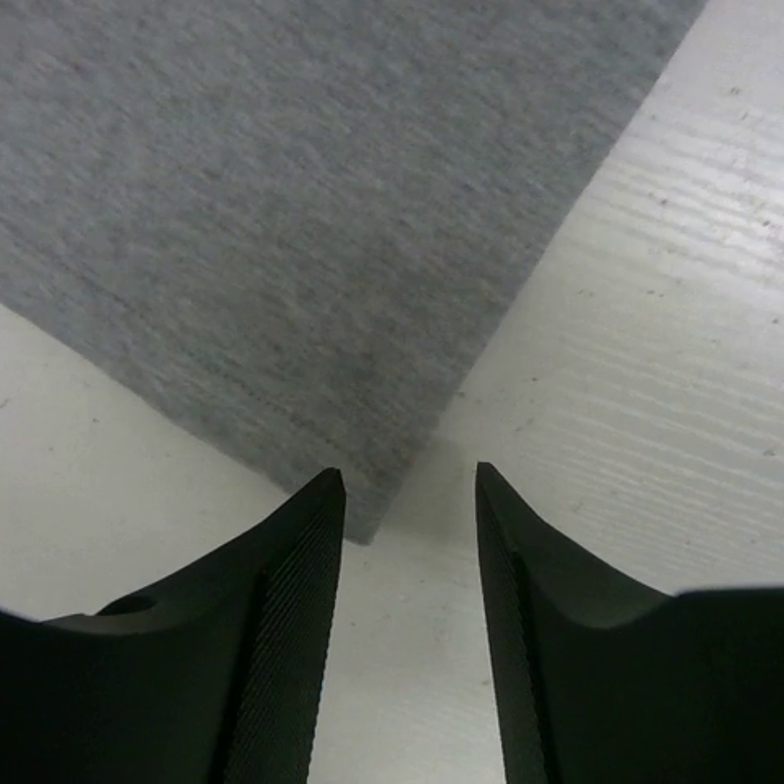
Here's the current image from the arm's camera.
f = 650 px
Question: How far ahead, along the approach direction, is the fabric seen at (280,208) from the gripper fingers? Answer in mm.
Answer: 60 mm more.

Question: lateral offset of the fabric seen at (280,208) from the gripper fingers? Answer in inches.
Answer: 1.3 in left to line up with the fabric seen at (280,208).

